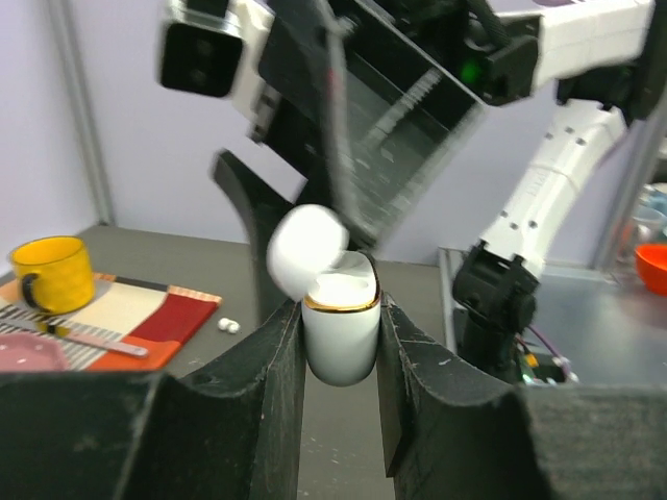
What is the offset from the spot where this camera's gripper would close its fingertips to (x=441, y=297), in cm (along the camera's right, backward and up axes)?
(16.4, -50.8, -5.6)

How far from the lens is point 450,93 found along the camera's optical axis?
154 mm

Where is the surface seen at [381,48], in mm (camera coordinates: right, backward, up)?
(17, -159, 79)

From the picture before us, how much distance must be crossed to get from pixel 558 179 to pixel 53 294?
25.42 inches

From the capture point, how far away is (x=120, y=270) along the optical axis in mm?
686

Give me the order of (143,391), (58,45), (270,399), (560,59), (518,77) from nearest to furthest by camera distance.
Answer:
(143,391)
(270,399)
(518,77)
(560,59)
(58,45)

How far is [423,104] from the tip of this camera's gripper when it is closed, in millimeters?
83

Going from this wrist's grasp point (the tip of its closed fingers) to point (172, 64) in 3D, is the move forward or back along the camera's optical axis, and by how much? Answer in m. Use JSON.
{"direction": "forward", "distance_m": 0.062}

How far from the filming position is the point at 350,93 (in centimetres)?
14.8

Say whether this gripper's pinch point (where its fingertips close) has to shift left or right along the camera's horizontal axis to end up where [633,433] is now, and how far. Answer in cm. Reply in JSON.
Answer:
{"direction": "right", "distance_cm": 2.1}

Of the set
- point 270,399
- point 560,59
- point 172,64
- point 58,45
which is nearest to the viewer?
point 270,399

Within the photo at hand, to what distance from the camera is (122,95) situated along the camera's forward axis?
0.778 metres

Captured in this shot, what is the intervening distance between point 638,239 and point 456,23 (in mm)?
666

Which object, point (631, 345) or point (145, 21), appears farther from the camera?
point (145, 21)

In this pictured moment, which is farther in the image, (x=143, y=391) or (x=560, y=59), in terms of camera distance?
(x=560, y=59)

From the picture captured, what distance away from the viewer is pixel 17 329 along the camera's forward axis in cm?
53.1

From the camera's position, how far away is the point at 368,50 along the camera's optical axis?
16.1cm

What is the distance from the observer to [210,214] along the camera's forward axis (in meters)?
0.856

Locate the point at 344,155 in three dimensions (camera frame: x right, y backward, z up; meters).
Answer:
(0.002, -0.129, 0.030)

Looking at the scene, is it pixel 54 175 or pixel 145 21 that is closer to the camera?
pixel 145 21

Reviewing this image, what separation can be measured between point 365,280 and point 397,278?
1.971 feet

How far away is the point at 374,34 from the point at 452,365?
131mm

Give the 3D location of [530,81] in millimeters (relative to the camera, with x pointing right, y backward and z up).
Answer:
(138, -289, 121)

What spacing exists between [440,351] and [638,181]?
30.34 inches

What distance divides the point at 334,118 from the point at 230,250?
67.0cm

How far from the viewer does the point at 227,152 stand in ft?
0.761

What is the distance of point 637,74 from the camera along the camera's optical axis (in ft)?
1.316
